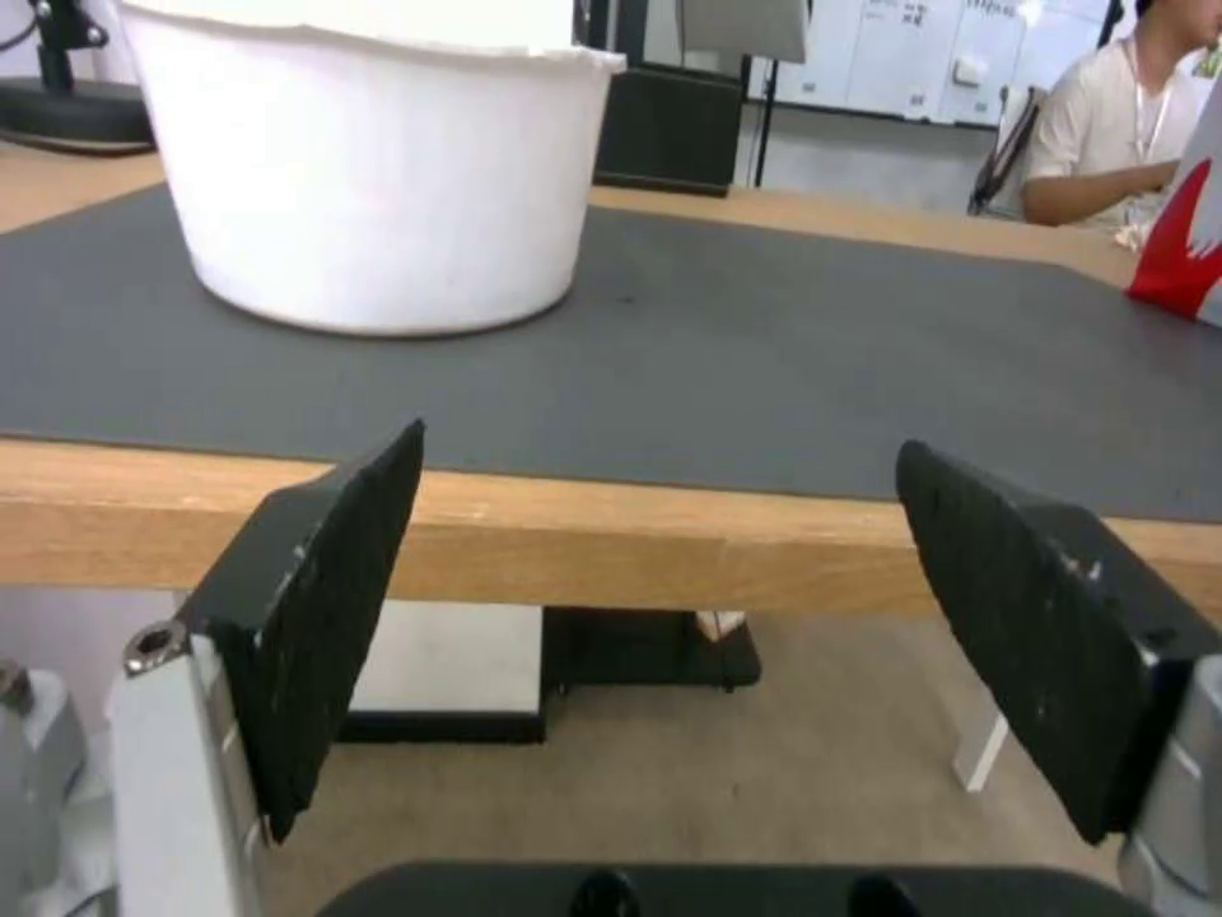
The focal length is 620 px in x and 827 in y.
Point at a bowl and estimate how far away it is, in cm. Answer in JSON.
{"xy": [371, 177], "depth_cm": 23.9}
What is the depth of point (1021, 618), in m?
0.089
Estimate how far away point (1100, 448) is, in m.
0.284
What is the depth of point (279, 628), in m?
0.081
